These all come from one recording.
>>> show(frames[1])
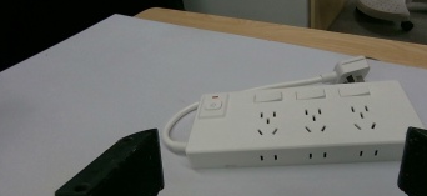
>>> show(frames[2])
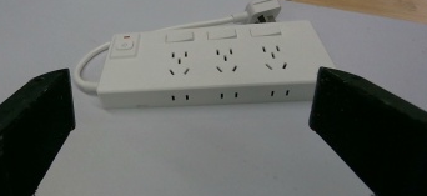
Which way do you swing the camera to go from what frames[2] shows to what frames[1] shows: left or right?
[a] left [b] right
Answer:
a
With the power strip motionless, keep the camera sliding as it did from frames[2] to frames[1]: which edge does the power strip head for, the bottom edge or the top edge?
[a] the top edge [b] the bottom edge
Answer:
b
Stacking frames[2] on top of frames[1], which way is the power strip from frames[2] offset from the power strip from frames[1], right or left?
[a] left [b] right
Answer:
a
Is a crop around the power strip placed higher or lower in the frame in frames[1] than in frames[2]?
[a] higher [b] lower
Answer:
b
